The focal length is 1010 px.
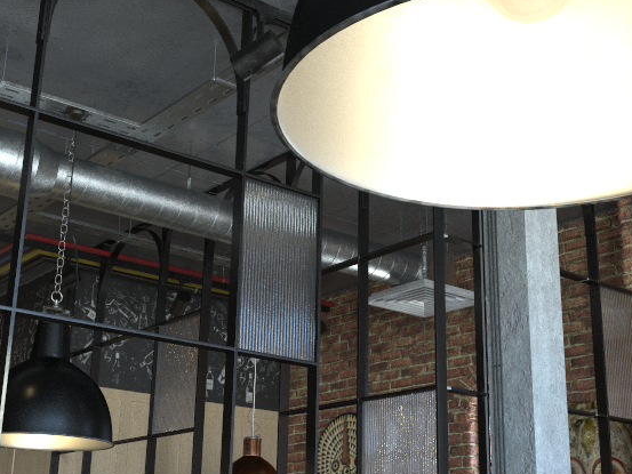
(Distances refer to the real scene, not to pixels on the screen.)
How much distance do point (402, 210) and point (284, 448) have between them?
1.69 m

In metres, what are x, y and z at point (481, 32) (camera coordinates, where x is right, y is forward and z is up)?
(0.20, 1.25, 0.25)

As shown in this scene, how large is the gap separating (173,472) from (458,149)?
18.5ft

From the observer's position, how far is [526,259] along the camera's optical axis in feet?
12.5

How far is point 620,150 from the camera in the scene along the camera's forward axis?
3.98 ft

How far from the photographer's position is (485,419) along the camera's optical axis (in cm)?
379

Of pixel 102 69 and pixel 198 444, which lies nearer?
pixel 102 69

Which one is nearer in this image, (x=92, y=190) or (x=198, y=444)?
(x=92, y=190)

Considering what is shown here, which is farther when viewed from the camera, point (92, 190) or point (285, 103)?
point (92, 190)

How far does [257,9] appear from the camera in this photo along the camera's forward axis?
3.24m

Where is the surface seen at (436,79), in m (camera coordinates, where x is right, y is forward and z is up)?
(0.15, 1.25, 0.20)

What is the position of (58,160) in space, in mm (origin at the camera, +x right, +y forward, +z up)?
(-1085, 4238, 323)

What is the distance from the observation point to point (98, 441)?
385cm

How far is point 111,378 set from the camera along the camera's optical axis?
6.45 m

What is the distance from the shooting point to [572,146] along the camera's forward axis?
4.07 ft

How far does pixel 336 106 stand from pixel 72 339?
215 inches

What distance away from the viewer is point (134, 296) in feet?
22.0

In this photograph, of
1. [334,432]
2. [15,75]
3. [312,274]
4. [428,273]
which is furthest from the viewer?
[334,432]

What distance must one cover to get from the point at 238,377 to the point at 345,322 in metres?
0.86

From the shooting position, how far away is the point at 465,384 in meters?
5.95

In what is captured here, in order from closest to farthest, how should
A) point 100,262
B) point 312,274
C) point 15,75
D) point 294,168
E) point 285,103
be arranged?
point 285,103 → point 312,274 → point 15,75 → point 294,168 → point 100,262

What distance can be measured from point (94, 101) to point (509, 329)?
197 cm

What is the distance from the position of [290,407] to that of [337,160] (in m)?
6.21
